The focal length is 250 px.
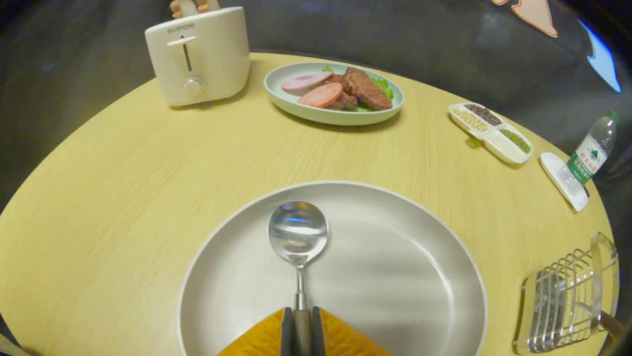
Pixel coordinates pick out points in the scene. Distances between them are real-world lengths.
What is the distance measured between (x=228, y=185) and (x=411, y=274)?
0.629 feet

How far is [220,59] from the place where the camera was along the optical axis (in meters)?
0.290

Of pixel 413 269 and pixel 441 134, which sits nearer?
pixel 413 269

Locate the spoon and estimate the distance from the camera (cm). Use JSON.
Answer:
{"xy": [298, 233], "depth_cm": 17.5}

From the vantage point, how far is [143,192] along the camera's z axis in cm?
22.3

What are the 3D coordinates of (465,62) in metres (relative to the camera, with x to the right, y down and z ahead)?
(0.356, -0.334, 0.456)

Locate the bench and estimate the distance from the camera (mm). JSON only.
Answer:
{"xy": [118, 189], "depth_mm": 223}

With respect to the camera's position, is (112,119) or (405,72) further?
(405,72)

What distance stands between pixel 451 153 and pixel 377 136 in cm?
10.5

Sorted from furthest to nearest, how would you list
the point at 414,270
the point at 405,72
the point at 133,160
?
the point at 405,72, the point at 133,160, the point at 414,270

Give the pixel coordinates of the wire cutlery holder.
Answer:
(563, 303)

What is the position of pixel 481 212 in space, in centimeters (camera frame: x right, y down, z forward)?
(18.6, 3.6, 23.2)

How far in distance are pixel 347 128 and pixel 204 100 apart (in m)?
0.215

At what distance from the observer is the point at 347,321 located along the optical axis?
5.62 inches

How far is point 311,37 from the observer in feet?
1.850

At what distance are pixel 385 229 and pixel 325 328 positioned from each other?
114 millimetres

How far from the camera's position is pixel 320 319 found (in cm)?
11.4

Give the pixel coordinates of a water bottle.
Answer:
(591, 155)

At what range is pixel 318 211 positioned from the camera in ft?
0.623

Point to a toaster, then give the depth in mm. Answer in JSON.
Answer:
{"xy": [198, 55], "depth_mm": 268}

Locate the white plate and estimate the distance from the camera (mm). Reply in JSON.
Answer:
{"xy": [239, 265], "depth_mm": 163}

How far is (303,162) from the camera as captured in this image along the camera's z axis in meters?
0.269

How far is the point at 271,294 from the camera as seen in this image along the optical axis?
15.3cm
